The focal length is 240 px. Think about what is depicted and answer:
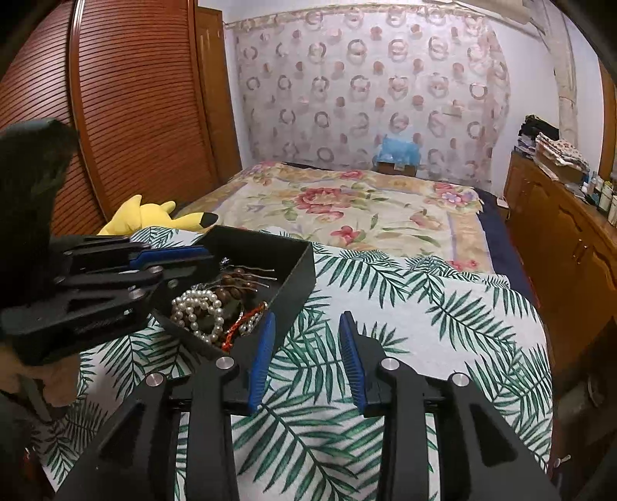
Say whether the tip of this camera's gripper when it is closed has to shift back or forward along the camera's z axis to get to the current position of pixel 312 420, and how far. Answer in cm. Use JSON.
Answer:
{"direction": "forward", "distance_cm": 2.0}

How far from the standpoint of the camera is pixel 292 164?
140.6 centimetres

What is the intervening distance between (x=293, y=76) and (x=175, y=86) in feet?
3.717

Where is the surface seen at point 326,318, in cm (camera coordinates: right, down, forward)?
(1.8, 5.6, 22.2)

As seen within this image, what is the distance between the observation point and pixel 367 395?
0.222ft

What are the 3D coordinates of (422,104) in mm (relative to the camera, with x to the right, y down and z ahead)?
(876, -1188, 1370)

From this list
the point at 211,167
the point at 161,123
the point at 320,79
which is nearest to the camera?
the point at 161,123

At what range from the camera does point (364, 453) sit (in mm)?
124

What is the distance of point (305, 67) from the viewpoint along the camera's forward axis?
4.803 ft

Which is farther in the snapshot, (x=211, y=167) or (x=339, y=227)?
(x=211, y=167)

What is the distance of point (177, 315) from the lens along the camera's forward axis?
0.183 m

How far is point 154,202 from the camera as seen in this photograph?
932 millimetres

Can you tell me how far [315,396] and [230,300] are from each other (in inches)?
4.50

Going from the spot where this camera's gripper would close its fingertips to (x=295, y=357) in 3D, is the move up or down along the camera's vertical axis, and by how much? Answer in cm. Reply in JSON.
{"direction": "down", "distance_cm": 4.7}

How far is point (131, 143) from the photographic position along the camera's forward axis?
2.359ft

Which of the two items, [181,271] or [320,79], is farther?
[320,79]

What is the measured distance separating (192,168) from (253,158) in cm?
122.5

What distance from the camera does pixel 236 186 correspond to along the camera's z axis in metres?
1.173

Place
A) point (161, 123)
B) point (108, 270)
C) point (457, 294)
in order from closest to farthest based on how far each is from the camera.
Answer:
1. point (108, 270)
2. point (457, 294)
3. point (161, 123)

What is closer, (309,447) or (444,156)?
(309,447)

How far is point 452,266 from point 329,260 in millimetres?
568

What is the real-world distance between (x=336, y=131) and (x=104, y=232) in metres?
1.802

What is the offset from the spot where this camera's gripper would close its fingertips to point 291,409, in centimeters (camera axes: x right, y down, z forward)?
(-1.3, 7.9, 2.8)

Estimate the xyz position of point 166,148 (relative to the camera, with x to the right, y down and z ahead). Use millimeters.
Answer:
(-681, -537, 907)

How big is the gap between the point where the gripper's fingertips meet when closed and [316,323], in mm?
94

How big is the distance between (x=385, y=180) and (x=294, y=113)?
1.163 m

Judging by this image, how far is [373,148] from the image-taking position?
1.756 metres
